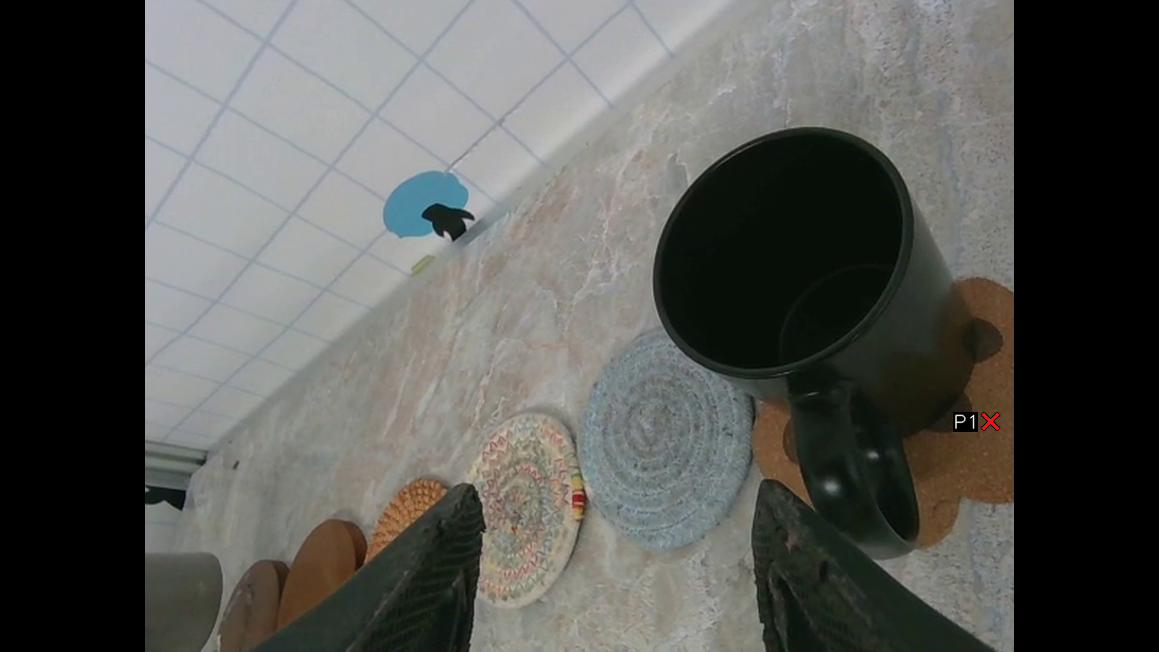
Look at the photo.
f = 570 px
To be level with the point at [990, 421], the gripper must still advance 3.5 in.
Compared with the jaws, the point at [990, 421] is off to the right.
